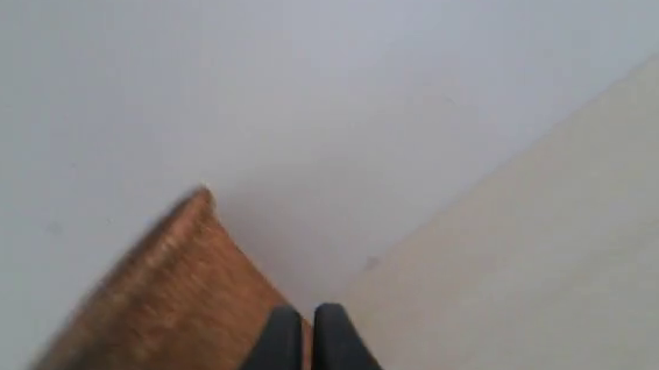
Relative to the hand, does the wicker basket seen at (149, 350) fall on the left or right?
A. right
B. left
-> B
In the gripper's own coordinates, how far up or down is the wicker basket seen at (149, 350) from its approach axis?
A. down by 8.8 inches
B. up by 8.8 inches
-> A
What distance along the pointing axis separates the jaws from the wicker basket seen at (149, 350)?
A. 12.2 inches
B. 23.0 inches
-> A
